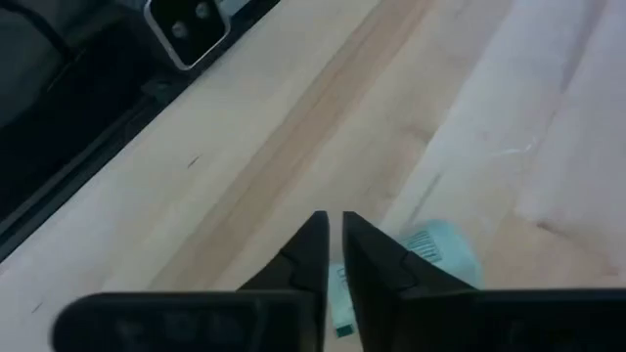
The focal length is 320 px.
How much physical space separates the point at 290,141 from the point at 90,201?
4.25 inches

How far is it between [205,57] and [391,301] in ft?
0.60

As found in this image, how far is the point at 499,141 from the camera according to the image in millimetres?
156

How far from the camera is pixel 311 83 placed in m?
0.19

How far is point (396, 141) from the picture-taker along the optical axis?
162mm

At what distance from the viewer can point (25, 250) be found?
0.15 metres

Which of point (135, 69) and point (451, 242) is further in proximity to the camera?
point (135, 69)

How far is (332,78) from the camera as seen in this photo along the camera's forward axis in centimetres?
18.7

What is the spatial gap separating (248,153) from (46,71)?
16.5 cm

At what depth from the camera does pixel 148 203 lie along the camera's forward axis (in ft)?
0.52

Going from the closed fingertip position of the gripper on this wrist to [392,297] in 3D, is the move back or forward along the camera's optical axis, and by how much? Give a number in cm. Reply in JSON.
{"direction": "back", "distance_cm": 4.9}

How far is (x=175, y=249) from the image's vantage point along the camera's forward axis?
5.74 inches

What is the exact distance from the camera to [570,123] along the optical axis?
0.16 metres

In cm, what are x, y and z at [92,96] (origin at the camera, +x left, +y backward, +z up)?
(13.7, -19.8, 4.9)

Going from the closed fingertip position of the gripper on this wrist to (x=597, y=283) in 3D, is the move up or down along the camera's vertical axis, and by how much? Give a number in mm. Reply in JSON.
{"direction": "down", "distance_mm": 24}

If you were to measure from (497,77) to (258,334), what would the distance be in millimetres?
192

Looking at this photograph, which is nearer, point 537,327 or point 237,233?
point 537,327

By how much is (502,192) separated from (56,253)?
0.691 feet

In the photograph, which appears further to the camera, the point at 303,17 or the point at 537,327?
the point at 303,17

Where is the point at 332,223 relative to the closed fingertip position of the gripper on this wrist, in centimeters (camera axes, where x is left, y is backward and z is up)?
(0.1, -3.6, -0.4)

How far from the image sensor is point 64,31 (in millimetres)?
235

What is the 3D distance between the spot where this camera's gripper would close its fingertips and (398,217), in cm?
4.4

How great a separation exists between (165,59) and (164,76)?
0.02 meters

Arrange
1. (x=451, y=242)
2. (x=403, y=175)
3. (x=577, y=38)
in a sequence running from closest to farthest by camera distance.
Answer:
1. (x=451, y=242)
2. (x=403, y=175)
3. (x=577, y=38)

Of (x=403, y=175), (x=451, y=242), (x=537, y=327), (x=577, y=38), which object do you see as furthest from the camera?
(x=577, y=38)

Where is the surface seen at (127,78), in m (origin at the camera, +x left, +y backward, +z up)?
(0.117, -0.201, 0.061)

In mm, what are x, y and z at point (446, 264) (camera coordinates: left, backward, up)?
(-53, -124, -36)
